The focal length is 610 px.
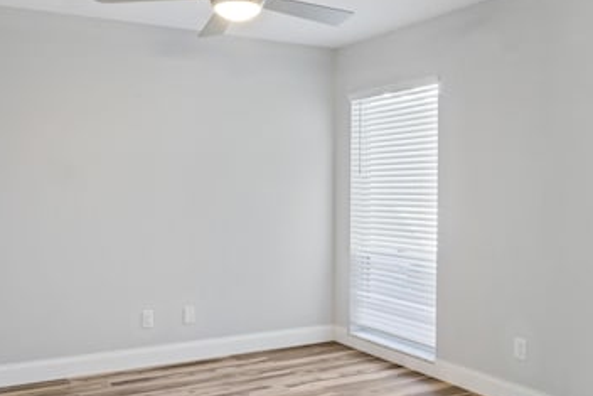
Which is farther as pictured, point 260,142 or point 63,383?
point 260,142

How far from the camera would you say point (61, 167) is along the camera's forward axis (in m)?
4.10

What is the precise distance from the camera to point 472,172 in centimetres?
413

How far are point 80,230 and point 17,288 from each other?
572mm

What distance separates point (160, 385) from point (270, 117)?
7.51 ft

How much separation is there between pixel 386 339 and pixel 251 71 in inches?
94.6

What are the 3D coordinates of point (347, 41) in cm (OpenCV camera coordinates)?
(41, -128, 506)

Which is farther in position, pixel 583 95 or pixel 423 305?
pixel 423 305

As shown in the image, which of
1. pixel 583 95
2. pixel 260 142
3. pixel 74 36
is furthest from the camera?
pixel 260 142

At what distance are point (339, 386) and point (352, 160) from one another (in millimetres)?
1912

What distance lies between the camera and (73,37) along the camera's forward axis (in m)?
4.13

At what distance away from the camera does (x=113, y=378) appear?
13.6ft

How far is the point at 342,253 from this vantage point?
17.5 feet

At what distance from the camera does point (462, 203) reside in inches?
166

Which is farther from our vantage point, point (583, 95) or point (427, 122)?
point (427, 122)

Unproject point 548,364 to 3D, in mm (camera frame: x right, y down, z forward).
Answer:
(1436, 962, 3664)

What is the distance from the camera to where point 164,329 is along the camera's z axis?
453cm

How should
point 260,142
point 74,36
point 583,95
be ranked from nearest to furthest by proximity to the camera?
point 583,95, point 74,36, point 260,142

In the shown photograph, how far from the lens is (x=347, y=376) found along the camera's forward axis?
14.3 ft

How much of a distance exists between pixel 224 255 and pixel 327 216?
3.44 feet

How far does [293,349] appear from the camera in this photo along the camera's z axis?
5070 millimetres

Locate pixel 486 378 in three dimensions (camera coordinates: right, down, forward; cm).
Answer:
(120, 115, 403)

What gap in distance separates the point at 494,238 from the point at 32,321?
309 cm
